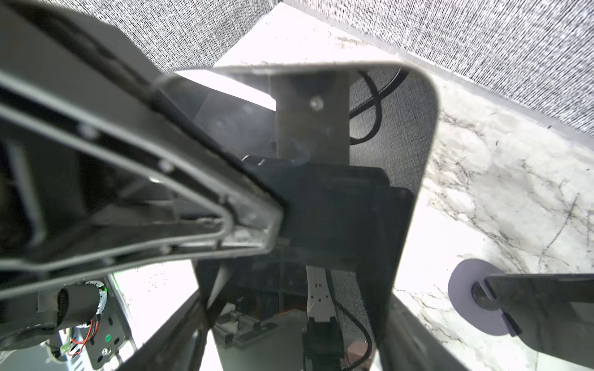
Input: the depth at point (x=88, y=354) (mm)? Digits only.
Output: 353
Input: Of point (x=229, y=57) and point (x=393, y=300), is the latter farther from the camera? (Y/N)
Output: N.
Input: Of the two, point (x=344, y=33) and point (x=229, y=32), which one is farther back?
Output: point (x=229, y=32)
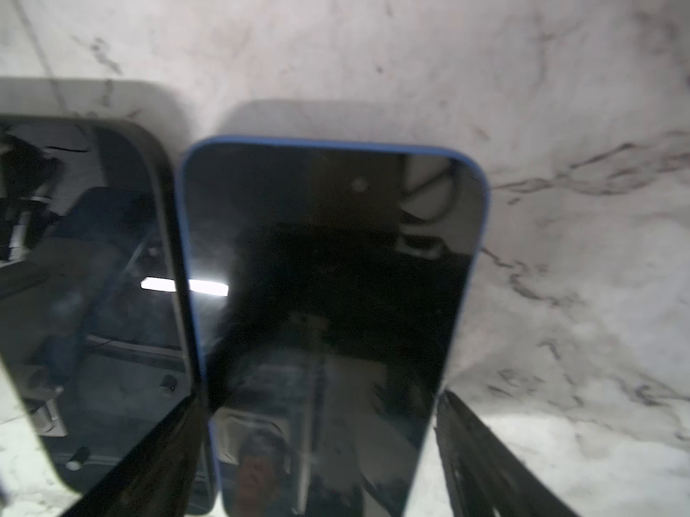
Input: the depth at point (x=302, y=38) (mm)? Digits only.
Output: 62
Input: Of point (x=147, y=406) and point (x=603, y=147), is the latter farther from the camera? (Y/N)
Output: N.
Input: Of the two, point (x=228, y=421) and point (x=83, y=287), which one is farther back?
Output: point (x=228, y=421)
